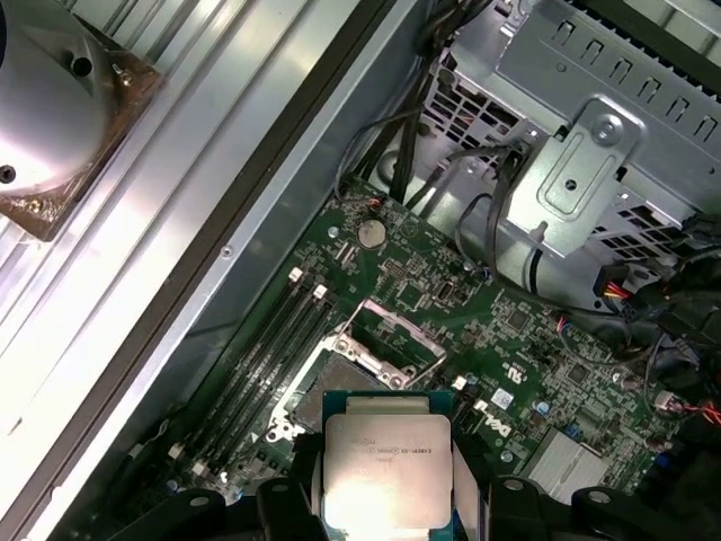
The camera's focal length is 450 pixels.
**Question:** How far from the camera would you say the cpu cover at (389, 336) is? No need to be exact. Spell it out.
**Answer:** thirty-two centimetres

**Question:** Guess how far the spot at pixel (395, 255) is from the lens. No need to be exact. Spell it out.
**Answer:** thirty-two centimetres

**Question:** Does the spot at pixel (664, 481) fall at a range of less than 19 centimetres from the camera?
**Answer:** no

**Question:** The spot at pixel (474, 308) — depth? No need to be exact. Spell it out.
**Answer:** thirty-two centimetres

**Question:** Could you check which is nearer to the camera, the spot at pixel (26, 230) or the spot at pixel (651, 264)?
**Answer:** the spot at pixel (651, 264)

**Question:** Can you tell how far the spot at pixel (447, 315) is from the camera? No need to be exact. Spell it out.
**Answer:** thirty-two centimetres

